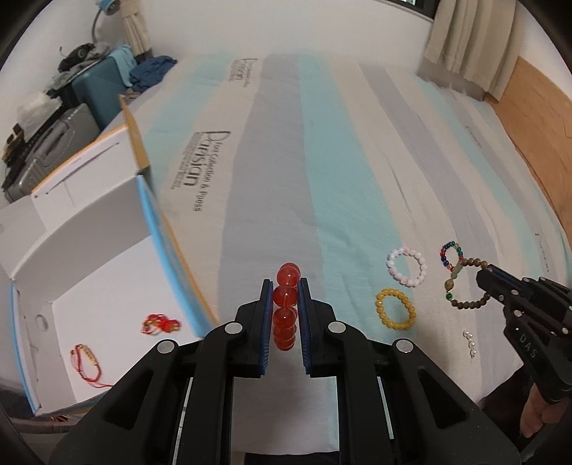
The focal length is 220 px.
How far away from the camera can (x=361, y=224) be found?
0.354 meters

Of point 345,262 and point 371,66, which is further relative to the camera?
point 371,66

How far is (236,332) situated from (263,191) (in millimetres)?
332

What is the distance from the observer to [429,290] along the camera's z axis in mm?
295

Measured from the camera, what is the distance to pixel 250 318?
0.085 meters

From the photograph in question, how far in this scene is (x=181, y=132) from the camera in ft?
1.629

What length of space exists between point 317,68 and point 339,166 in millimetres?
640

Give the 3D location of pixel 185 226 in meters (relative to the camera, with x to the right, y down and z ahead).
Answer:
(-0.163, -0.015, 0.339)

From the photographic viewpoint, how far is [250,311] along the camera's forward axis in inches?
3.51

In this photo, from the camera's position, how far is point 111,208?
24.1 centimetres

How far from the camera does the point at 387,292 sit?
291 mm

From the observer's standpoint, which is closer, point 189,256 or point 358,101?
point 189,256

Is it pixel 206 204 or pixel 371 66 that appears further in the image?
pixel 371 66

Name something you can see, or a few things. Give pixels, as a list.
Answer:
- open white box [89,258]
- pink-white bracelet [408,267]
- multicolour bracelet [451,252]
- yellow bracelet [395,308]
- short pearl strand [470,343]
- red bead bracelet [285,311]

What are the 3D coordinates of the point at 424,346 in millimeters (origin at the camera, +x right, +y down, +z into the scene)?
(211, 167, 252)

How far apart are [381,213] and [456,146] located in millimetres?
530

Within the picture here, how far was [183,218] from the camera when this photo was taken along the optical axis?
1.139 ft

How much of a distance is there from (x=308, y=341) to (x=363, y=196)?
364mm
